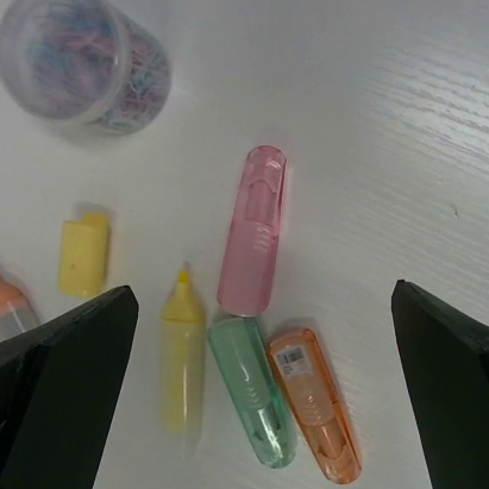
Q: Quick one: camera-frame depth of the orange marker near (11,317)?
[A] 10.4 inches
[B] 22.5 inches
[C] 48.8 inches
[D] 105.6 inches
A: A
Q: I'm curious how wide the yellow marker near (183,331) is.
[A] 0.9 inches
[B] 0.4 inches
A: A
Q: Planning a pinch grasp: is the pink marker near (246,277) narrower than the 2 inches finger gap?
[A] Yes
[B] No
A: A
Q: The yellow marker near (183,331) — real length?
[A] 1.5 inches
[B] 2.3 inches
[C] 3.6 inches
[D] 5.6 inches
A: C
